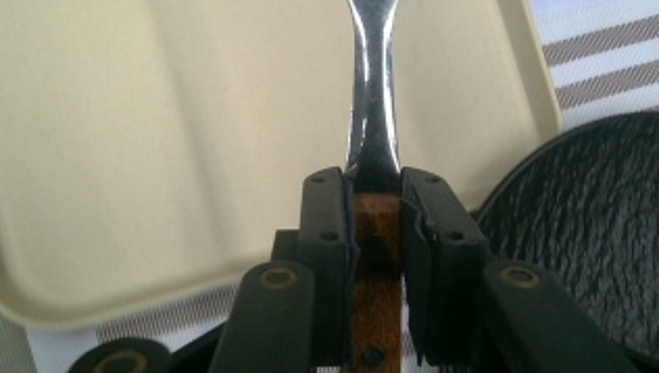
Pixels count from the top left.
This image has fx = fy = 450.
<question>So how far away from us is the black plate at <641, 230> in this picture? In cm, please. Leave out the unit.</question>
<answer>22</answer>
<question>So how far away from us is point <5, 163> in this picture? In cm, please. Leave out the unit.</question>
<answer>20</answer>
<question>So how far away from us is point <119, 3> in this picture? In cm, please. Leave out the unit.</question>
<answer>21</answer>
